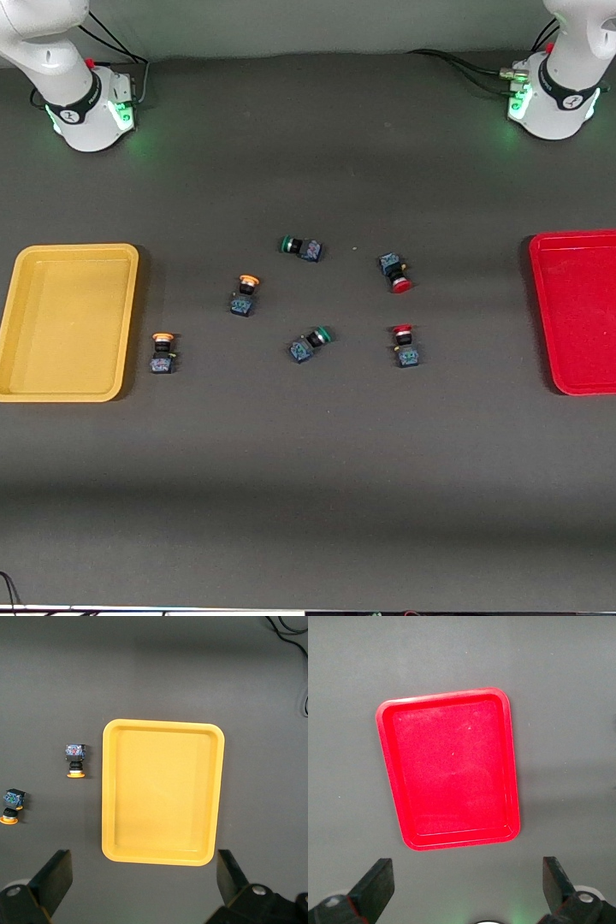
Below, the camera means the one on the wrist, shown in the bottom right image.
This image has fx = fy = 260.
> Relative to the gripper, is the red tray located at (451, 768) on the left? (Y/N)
Y
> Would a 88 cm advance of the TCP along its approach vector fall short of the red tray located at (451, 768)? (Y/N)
N
